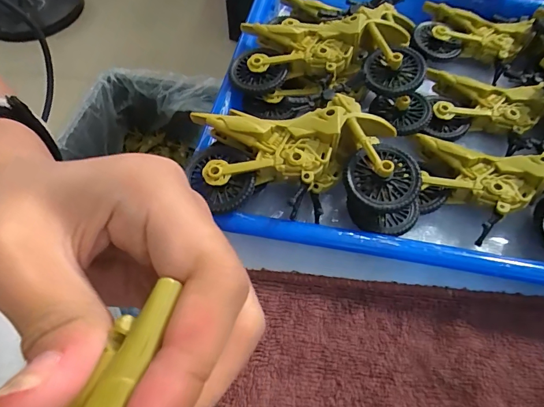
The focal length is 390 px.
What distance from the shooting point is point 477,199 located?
21.2 cm

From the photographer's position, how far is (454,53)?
285 mm

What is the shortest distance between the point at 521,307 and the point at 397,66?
0.15m

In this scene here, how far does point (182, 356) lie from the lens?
0.08m

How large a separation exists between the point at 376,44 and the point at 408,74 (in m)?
0.03

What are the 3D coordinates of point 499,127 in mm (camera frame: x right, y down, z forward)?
(144, -48, 245)

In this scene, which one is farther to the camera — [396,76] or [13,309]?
[396,76]

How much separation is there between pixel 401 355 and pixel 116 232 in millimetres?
149

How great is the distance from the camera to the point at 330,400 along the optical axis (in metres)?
0.18

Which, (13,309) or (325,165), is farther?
(325,165)

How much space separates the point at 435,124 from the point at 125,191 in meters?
0.21

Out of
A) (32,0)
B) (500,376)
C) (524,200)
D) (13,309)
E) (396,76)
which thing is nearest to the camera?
(13,309)

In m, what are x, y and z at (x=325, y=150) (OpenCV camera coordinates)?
(0.028, -0.028, 0.202)

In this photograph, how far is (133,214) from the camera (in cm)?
10.3

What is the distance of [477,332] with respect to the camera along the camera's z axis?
7.60 inches

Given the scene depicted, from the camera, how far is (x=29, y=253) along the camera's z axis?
0.10m

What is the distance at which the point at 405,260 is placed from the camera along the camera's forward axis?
19.3 centimetres

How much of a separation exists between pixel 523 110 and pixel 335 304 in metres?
0.17

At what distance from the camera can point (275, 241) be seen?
0.20 metres

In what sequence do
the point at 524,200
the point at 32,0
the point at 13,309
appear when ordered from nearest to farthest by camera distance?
the point at 13,309 → the point at 524,200 → the point at 32,0

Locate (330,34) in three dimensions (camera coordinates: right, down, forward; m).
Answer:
(0.037, -0.107, 0.246)

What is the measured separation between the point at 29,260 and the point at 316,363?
137mm

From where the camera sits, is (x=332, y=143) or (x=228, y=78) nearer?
(x=332, y=143)
